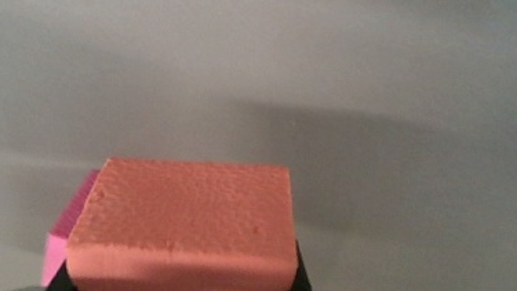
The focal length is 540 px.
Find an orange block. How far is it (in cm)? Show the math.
Pixel: (181, 248)
Edge pixels: (76, 282), (291, 282)
Size in pixels = 291 - 76 = 215 px
True size ~ 5.2 cm
Depth = focal length * true size / size in pixels = 540 * 5.2 / 215 = 13.1 cm
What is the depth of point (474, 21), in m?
0.247
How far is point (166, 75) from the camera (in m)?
0.276
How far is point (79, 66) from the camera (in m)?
0.280
